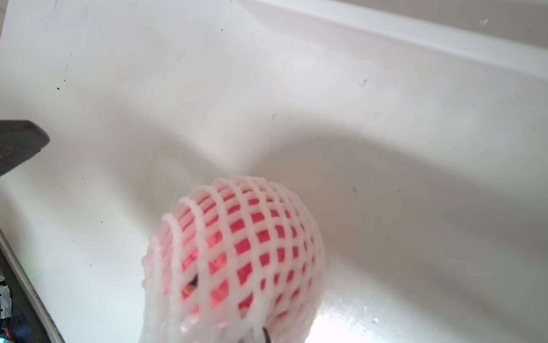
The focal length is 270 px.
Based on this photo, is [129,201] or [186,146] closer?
[186,146]

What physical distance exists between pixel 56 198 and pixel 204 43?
0.23 meters

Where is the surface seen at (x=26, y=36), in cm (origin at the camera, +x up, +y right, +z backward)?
(16.0, -31.6, -31.8)

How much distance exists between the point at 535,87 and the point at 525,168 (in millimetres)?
30

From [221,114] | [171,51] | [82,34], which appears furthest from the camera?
[82,34]

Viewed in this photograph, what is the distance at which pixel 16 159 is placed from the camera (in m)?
0.12

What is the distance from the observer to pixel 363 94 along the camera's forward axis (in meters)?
0.15

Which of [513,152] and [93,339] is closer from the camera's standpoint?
[513,152]

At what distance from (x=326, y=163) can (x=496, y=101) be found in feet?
0.24

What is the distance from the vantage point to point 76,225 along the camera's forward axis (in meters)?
0.25

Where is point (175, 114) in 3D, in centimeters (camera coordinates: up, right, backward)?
(4.0, -7.5, -20.2)

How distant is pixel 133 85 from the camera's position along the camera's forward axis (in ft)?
0.74

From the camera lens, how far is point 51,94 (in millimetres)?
281

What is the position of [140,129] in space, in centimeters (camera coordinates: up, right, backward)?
(3.3, -11.2, -21.7)

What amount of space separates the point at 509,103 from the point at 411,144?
37 millimetres

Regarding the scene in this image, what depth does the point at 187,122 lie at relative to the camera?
19.6cm

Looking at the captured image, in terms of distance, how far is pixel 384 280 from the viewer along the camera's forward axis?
0.465 ft

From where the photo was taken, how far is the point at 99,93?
24.3cm

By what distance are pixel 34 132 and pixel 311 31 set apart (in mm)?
150

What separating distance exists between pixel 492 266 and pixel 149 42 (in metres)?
0.26

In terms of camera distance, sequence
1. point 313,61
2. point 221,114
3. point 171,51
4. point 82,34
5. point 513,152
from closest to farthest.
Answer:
point 513,152 → point 313,61 → point 221,114 → point 171,51 → point 82,34

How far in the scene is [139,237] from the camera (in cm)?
20.9

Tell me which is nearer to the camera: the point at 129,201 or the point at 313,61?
the point at 313,61
